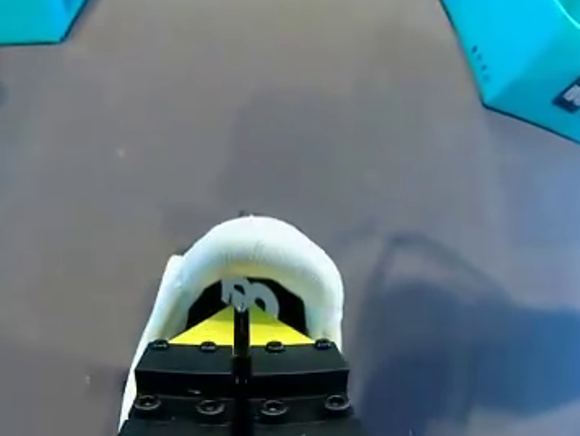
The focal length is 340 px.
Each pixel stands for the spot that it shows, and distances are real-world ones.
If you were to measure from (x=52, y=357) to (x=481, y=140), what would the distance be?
0.383 m

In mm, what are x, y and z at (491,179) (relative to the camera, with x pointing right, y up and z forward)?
(187, 30, 276)

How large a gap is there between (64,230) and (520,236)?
0.368m

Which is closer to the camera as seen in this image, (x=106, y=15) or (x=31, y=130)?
(x=31, y=130)

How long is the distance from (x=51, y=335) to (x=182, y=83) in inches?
7.76

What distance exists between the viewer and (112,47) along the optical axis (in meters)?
0.223

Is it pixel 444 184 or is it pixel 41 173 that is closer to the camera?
pixel 41 173

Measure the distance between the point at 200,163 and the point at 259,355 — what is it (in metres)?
0.160

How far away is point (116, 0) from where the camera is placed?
0.780 ft

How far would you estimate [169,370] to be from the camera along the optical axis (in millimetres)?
69

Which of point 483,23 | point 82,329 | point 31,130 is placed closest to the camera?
point 82,329

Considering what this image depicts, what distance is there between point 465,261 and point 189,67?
0.857ft

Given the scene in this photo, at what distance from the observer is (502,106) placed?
0.298 meters

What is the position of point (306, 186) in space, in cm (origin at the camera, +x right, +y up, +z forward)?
(1.1, 2.1, 22.9)

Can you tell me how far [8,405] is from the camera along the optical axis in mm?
138

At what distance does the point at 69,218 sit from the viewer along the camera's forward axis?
183 millimetres

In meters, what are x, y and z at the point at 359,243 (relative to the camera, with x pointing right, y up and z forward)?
(0.047, -0.017, 0.227)

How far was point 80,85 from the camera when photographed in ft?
0.683

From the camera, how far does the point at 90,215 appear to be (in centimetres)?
18.8

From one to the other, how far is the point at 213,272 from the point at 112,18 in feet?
0.852

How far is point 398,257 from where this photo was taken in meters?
0.231

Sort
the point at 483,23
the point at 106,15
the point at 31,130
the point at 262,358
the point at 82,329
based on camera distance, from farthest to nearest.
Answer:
the point at 483,23 → the point at 106,15 → the point at 31,130 → the point at 82,329 → the point at 262,358

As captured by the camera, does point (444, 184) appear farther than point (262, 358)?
Yes
